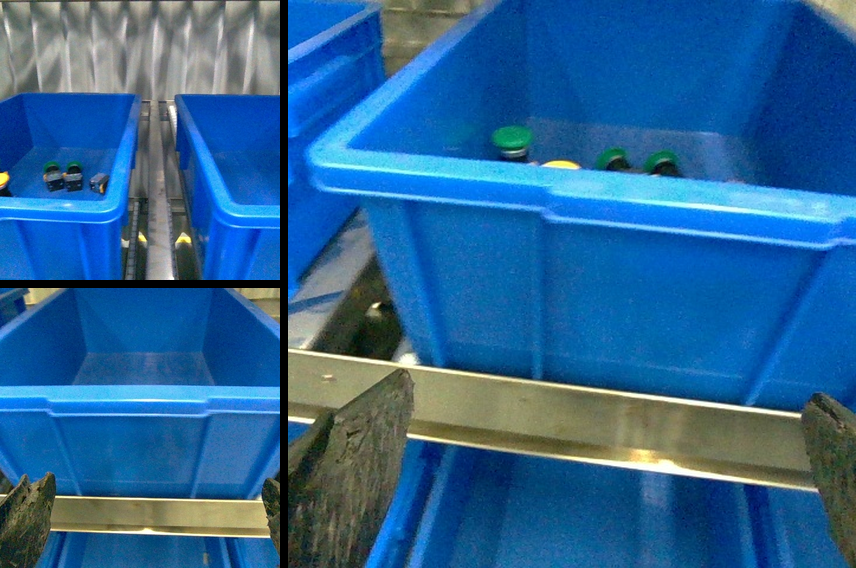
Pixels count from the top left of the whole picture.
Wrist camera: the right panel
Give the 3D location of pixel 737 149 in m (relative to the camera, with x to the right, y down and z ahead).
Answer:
(0.209, -0.170, 0.603)

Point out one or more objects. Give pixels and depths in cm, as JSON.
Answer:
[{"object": "metal rail", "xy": [600, 414], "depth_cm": 27.8}]

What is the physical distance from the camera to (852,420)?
8.8cm

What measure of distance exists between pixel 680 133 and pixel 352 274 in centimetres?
45.9

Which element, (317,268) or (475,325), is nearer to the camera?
(475,325)

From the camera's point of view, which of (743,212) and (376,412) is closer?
(376,412)

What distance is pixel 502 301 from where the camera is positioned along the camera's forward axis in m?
0.25

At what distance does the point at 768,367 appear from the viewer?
259 millimetres

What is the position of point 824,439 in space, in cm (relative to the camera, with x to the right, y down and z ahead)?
(4.9, 3.0, 9.2)

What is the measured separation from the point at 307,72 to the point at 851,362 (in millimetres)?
414

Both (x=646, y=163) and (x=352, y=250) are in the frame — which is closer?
(x=352, y=250)

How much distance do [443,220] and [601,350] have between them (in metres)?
0.12

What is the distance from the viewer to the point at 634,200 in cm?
18.9

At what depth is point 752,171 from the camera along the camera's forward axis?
1.844ft

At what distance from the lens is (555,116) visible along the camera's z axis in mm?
632

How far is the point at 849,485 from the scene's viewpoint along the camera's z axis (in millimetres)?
85

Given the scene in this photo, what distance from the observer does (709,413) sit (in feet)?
0.87
